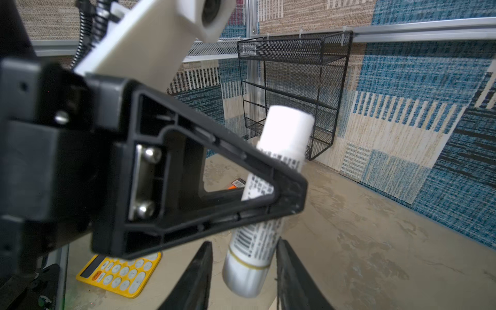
(1) If the camera pans left, will the yellow calculator drift toward the middle of the frame?
Solution: Yes.
(2) Which way should a virtual pan shift the view, left or right, so that the yellow calculator drifts toward the centre?
Solution: Left.
